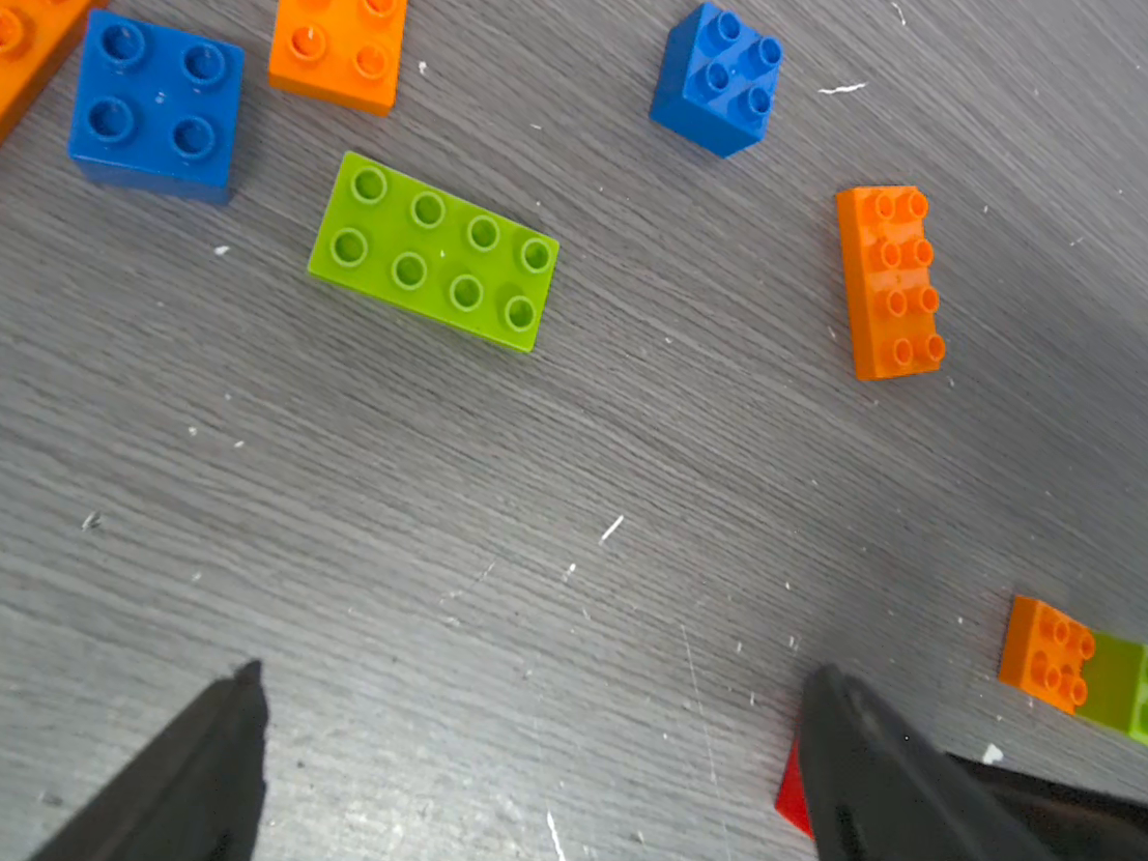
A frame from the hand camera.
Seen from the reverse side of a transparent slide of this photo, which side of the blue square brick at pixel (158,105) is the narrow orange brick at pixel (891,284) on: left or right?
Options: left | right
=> left
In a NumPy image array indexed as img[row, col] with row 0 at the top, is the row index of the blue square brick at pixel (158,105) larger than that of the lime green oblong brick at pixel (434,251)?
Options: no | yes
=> no
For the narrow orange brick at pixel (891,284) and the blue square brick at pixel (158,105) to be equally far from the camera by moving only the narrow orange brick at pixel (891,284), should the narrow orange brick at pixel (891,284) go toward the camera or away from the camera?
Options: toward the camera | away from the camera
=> toward the camera
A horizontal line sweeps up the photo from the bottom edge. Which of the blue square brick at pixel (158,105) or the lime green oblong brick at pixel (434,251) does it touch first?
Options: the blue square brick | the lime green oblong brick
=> the lime green oblong brick
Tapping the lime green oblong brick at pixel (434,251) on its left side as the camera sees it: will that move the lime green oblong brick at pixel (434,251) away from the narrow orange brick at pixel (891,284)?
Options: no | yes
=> no
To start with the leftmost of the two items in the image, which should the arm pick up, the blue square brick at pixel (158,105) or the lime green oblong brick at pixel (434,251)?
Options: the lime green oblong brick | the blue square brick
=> the blue square brick
